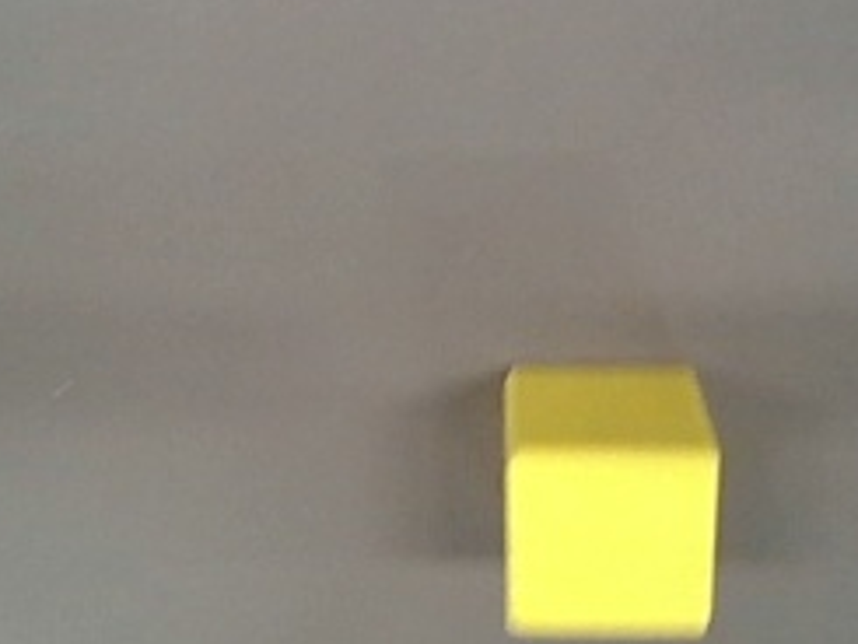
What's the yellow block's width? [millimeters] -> 49 millimeters
